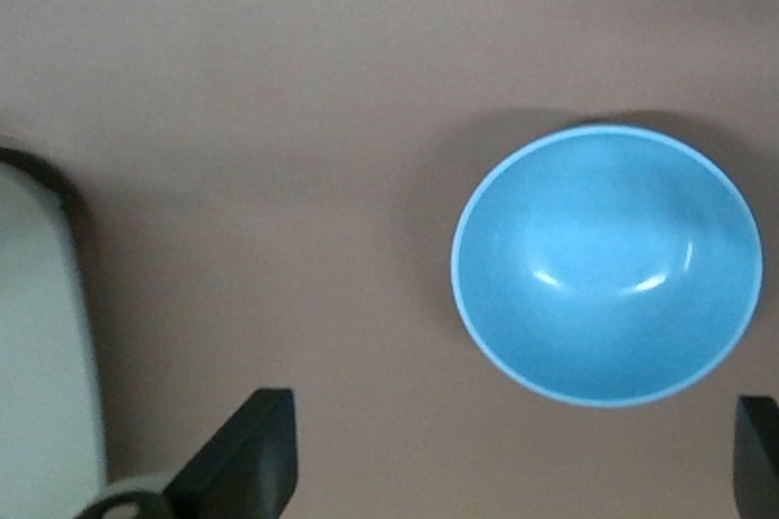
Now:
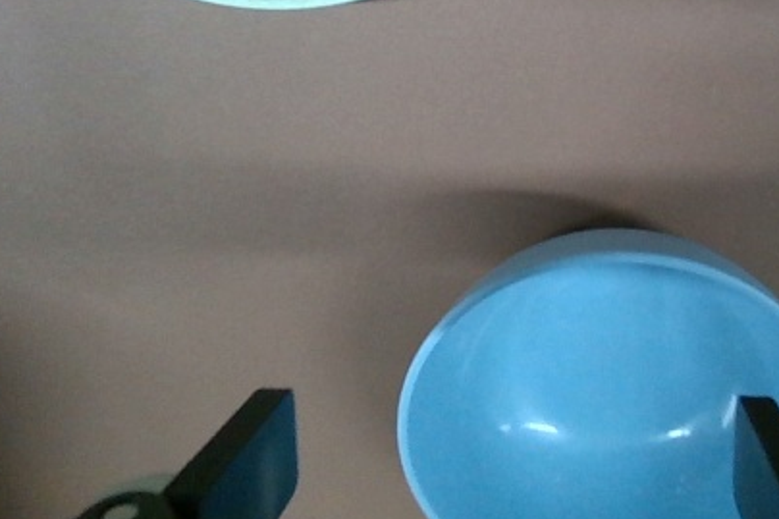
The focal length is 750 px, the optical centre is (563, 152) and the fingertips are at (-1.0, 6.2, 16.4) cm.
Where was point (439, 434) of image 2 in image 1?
[479, 274]
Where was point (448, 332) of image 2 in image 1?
[484, 195]
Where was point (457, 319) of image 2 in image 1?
[490, 185]
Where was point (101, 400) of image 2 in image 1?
[214, 279]
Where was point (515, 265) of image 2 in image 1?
[531, 146]
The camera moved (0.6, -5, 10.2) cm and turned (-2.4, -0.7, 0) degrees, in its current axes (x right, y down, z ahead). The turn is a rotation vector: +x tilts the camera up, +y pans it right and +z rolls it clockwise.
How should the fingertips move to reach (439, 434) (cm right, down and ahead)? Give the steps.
In image 1: (479, 274)
Lens distortion: small
With the camera's turn undone = (479, 274) rotated by (2.4, 0.7, 0) degrees = (489, 242)
Parallax in y = 242 - 434 = -192 px
Pixels from centre = 242 - 152 = 90 px
Depth = (focal length * move down - pixels from centre * move ahead) / parallax = (750 * (-5) - 90 * 10.2) / (-192) = (-3750 - 918) / (-192) = -4668 / (-192) = 24.3 cm
Right of the camera = (x - centre x) * depth / focal length = (439 - 563) * 24.3 / 750 = -4.0 cm
Down from the camera = (y - centre y) * depth / focal length = (434 - 152) * 24.3 / 750 = 9.1 cm
From the fingertips = (right, down, depth) - fingertips = (-4.0, 9.1, 24.3) - (-1.0, 6.2, 16.4) = (-3.0, 2.9, 7.9) cm
Between the fingers? no
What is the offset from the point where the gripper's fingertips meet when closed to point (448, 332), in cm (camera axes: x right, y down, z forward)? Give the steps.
In image 1: (484, 195)
Lens distortion: small
With the camera's turn undone = (484, 195) rotated by (2.4, 0.7, 0) degrees = (493, 164)
Parallax in y = 164 - 332 = -168 px
Pixels from centre = 164 - 152 = 12 px
Depth = (focal length * move down - pixels from centre * move ahead) / parallax = (750 * (-5) - 12 * 10.2) / (-168) = (-3750 - 122.4) / (-168) = -3872.4 / (-168) = 23.1 cm
Right of the camera = (x - centre x) * depth / focal length = (448 - 563) * 23.1 / 750 = -3.5 cm
Down from the camera = (y - centre y) * depth / focal length = (332 - 152) * 23.1 / 750 = 5.5 cm
From the fingertips = (right, down, depth) - fingertips = (-3.5, 5.5, 23.1) - (-1.0, 6.2, 16.4) = (-2.5, -0.7, 6.7) cm
Between the fingers? no
